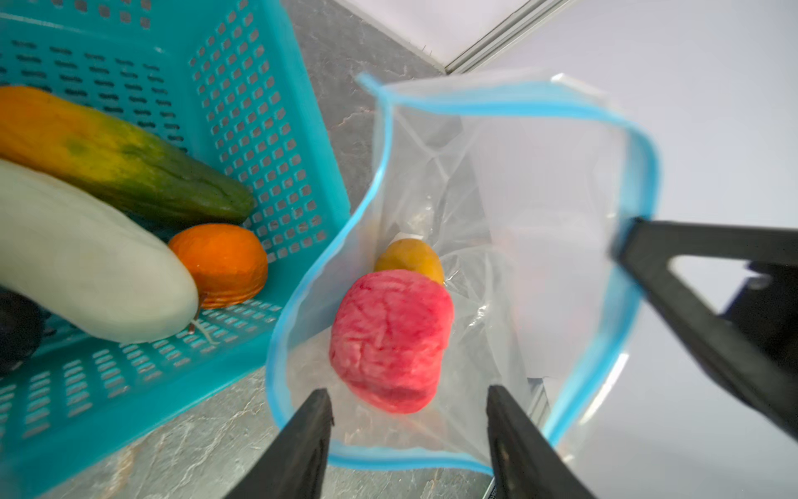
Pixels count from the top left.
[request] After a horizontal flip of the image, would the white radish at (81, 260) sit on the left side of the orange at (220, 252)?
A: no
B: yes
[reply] A
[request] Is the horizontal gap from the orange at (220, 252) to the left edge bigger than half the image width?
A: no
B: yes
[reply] A
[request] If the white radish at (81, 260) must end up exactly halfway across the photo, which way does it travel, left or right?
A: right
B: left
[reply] A
